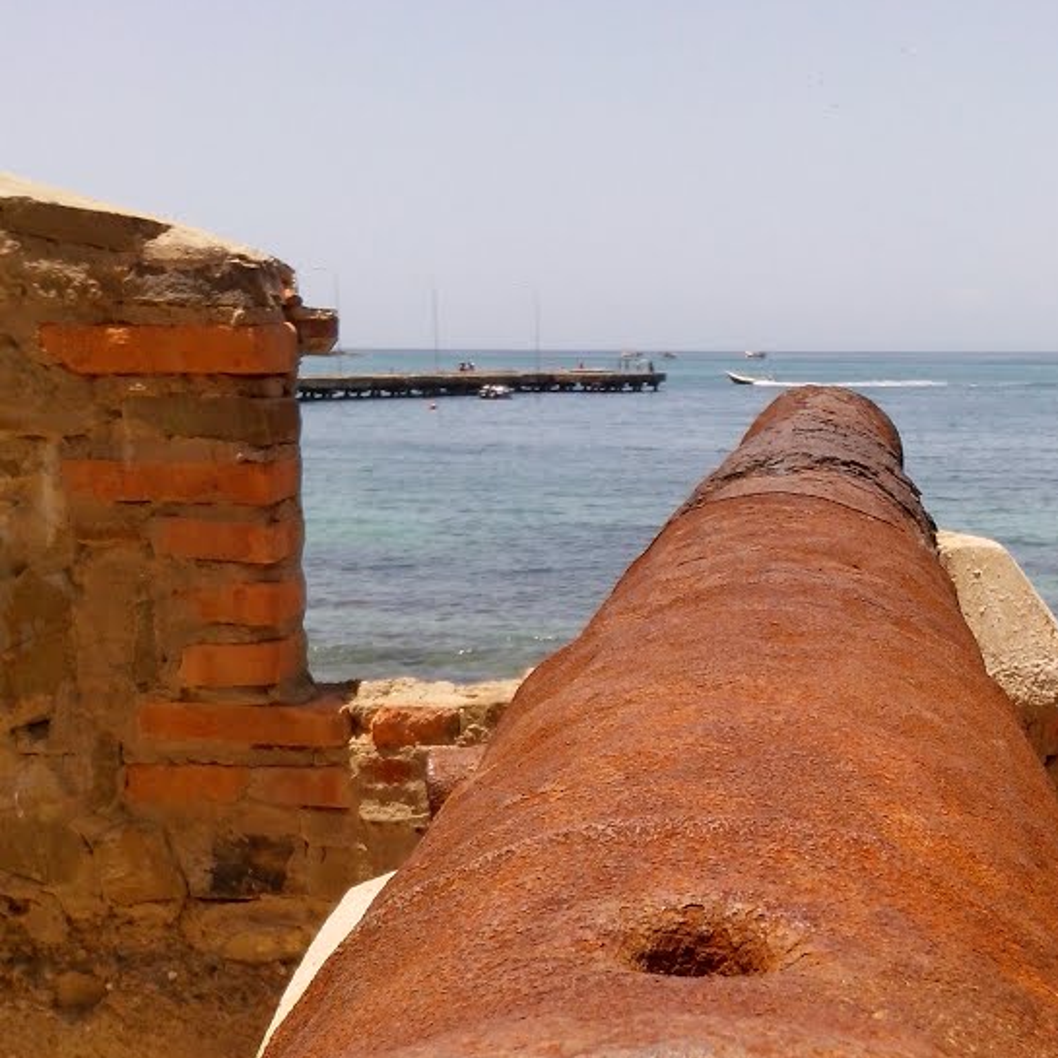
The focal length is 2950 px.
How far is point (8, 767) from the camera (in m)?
3.135
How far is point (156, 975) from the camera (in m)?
3.179
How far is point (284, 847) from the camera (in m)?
3.155
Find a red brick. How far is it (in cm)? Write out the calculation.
Location: (171, 348)
Endpoints: (39, 344), (299, 350)
Size in pixels = sqrt((299 - 39)^2 + (350 - 344)^2) = 260 px
Real size ≈ 27.0 cm
Distance from the camera = focal length * real size / size in pixels = 2950 * 27.0 / 260 = 306.3 cm
